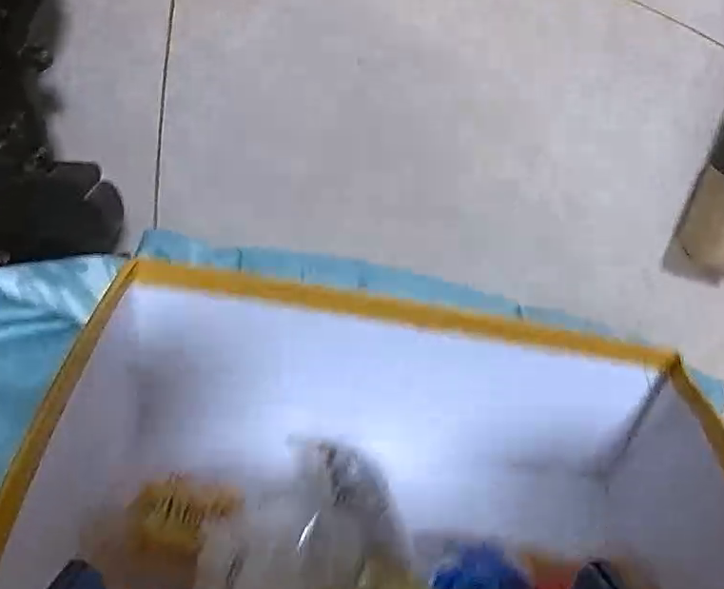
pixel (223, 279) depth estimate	293 mm
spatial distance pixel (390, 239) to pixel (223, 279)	242 mm
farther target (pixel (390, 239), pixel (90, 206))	Pixel (390, 239)
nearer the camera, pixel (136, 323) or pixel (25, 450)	Pixel (25, 450)
